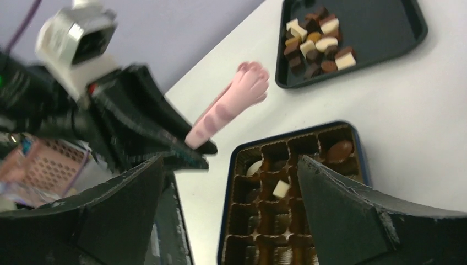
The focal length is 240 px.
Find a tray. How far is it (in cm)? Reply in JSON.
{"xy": [383, 27], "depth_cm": 40.6}
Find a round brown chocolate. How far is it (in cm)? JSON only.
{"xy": [339, 152], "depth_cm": 31.4}
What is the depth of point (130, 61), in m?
0.73
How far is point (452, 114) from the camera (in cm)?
28.0
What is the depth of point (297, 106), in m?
0.43
